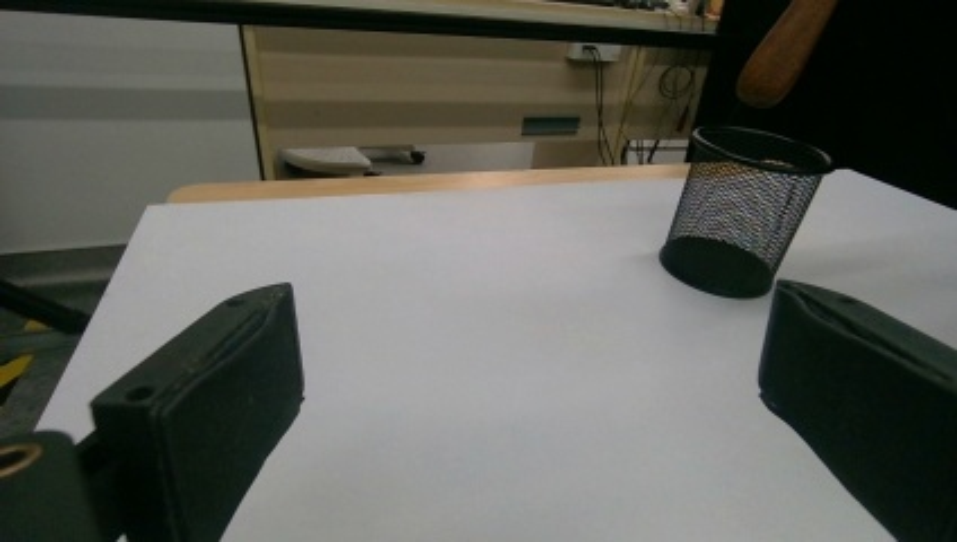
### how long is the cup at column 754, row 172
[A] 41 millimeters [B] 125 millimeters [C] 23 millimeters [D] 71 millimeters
B

